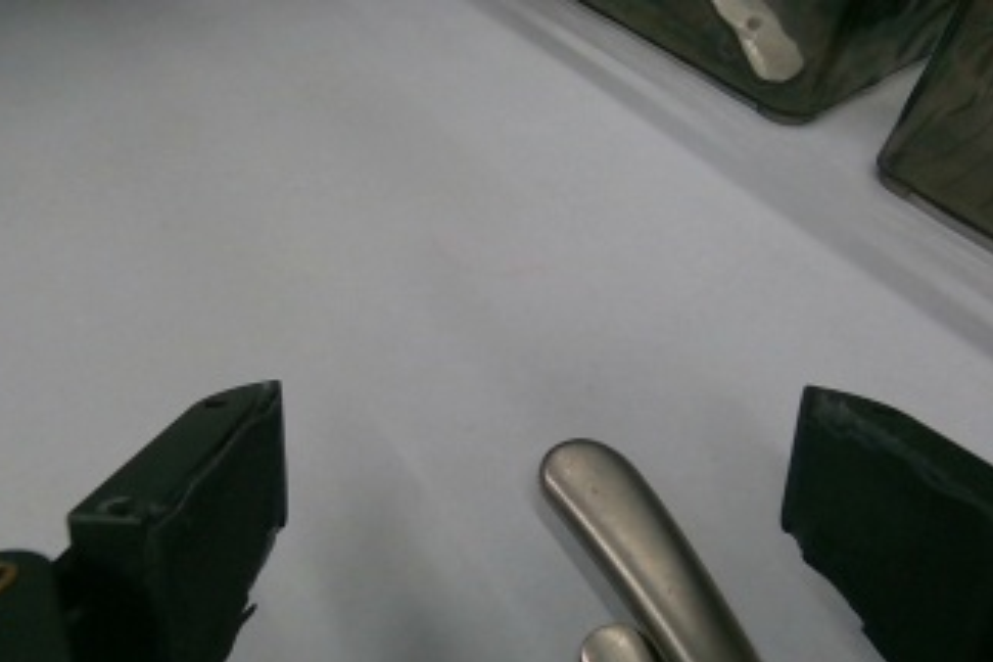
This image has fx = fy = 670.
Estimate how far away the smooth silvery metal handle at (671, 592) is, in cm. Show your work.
Real size: about 1.4 cm
Opposite edges: (639, 615), (703, 571)
Apparent size = sqrt((703 - 639)^2 + (615 - 571)^2) = 78 px
Distance = focal length * real size / apparent size = 670 * 1.4 / 78 = 12.0 cm
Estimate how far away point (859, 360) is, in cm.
14.7
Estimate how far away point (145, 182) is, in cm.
19.5
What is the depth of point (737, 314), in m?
0.156
